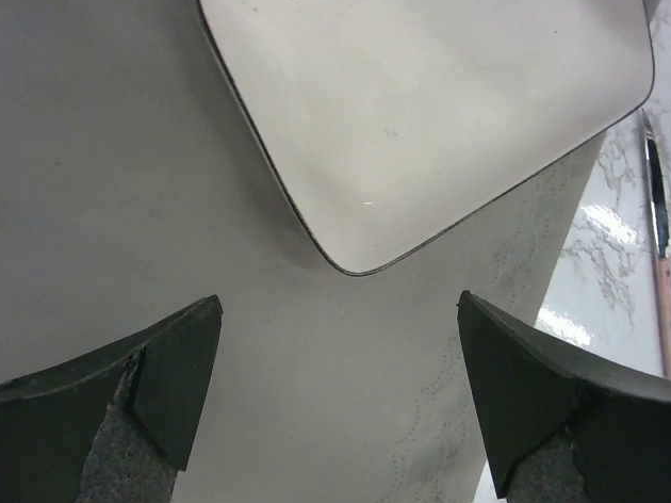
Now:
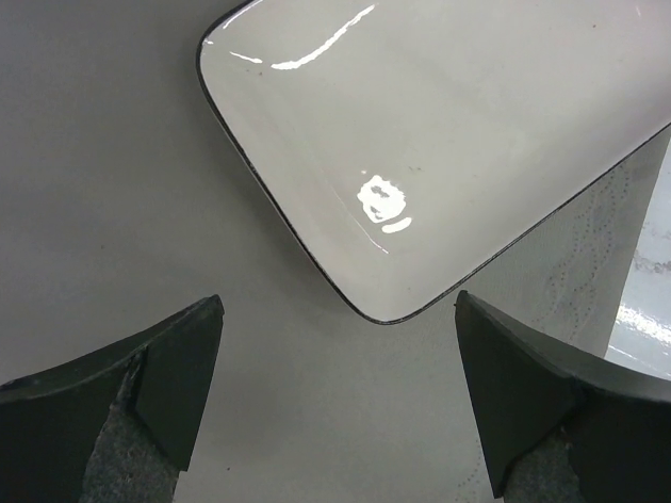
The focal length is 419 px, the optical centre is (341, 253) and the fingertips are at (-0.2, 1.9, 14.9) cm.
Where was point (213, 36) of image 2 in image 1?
out of view
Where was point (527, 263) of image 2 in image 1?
[475, 240]
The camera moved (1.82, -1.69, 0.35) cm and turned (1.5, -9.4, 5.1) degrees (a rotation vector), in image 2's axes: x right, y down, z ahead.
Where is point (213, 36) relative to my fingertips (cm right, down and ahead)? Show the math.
In image 1: out of view, so can't triangulate
Depth by eye ≈ 18.8 cm
Right of the camera = (x - centre x) · depth / focal length = (213 - 341) · 18.8 / 419 = -5.7 cm
Down from the camera = (y - centre y) · depth / focal length = (36 - 253) · 18.8 / 419 = -9.7 cm
Offset = (right, down, depth) - fingertips = (-5.7, -9.7, 18.8) - (-0.2, 1.9, 14.9) = (-5.5, -11.6, 3.9) cm
Between the fingers? no
